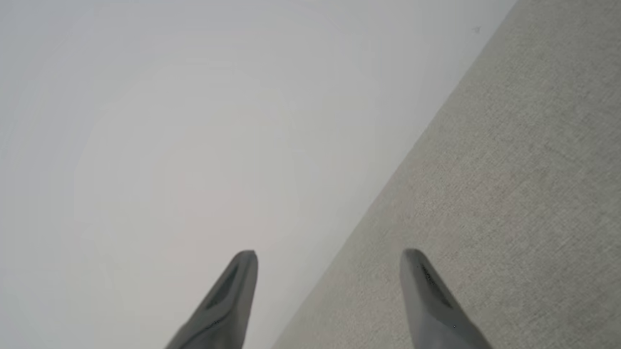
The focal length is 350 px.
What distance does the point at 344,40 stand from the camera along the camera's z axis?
0.529 m

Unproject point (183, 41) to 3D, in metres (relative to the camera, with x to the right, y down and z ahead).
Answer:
(-0.188, -0.196, 0.538)

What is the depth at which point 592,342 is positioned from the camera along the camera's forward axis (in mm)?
143

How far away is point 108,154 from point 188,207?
157 millimetres

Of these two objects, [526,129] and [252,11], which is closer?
[526,129]

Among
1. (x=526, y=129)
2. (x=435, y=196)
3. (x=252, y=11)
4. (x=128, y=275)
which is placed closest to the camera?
(x=526, y=129)

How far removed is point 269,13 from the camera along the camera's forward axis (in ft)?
1.710

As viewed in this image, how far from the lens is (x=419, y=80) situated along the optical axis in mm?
542

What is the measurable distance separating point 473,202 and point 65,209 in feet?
2.256

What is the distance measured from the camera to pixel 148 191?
2.060 feet

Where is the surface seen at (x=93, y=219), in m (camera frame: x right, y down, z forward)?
(-0.398, 0.084, 0.650)

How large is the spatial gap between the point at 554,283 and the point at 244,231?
54.3 centimetres

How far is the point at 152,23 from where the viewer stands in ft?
1.740

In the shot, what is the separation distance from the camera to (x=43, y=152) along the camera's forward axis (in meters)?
0.605

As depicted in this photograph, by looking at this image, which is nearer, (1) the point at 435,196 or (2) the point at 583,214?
(2) the point at 583,214

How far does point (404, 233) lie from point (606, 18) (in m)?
0.210

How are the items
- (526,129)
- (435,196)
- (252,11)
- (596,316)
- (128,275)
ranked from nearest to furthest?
(596,316) < (526,129) < (435,196) < (252,11) < (128,275)

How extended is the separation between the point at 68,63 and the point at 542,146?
63.3cm

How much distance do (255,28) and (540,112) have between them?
1.356 ft

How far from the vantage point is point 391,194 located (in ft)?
1.268

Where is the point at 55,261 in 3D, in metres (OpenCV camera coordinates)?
(-0.500, 0.170, 0.685)

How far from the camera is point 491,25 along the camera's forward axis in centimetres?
50.9

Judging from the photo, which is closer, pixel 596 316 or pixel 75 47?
pixel 596 316
